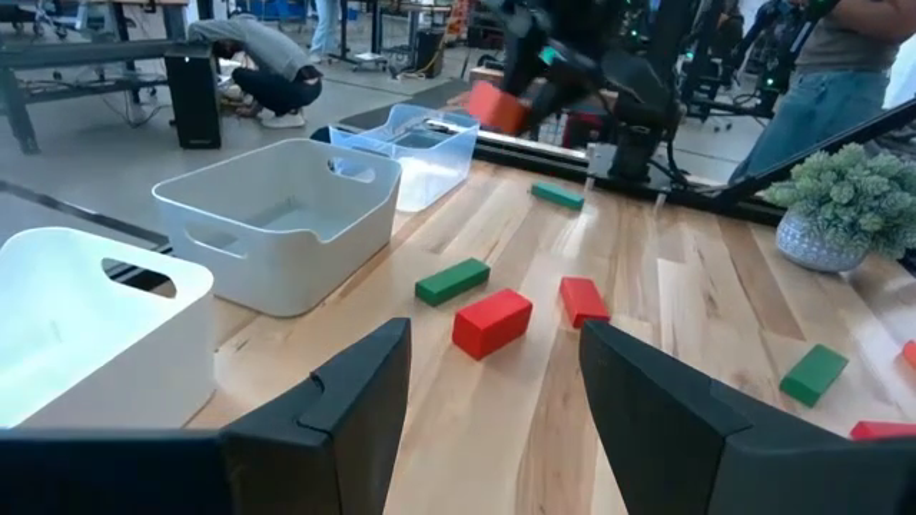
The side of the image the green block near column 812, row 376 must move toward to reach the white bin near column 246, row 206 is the left.
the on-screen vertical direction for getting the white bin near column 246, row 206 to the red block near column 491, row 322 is down
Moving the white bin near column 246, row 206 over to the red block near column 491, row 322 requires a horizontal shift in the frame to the right.
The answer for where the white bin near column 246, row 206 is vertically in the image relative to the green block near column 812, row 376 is up.
